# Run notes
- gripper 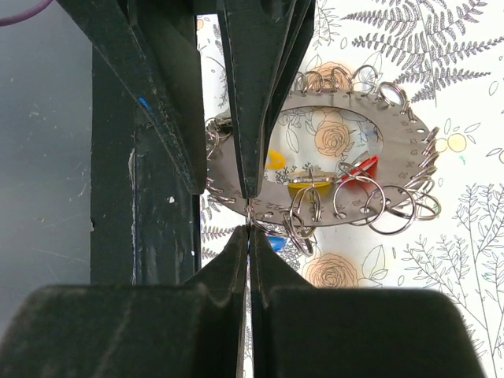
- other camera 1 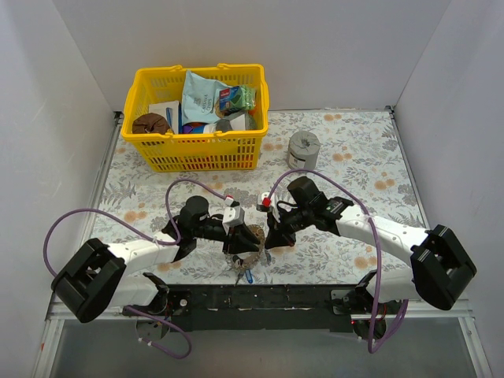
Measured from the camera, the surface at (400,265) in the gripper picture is 0.212 metres away.
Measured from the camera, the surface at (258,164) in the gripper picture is 0.116 metres away.
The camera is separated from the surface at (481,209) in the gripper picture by 0.198 metres.
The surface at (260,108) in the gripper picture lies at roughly 0.098 metres from the camera.
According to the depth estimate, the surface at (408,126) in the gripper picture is 0.200 metres from the camera.
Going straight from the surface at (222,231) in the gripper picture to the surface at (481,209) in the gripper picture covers 0.185 metres.
